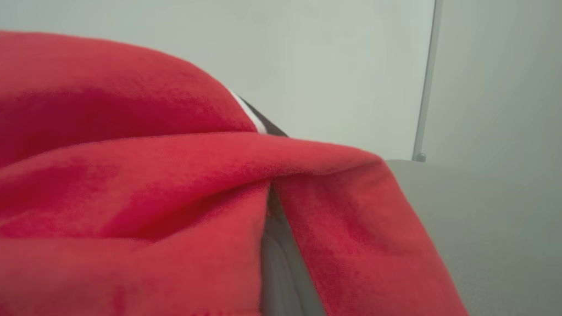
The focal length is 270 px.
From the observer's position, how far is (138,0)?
0.412m

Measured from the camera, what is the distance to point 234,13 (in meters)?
0.476

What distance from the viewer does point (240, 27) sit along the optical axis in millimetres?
495

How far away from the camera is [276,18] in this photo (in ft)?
1.756

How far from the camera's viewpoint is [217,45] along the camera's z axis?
1.565 ft

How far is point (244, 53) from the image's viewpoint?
0.521 metres

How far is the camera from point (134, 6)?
1.355 ft

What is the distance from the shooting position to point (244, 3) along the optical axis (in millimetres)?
481
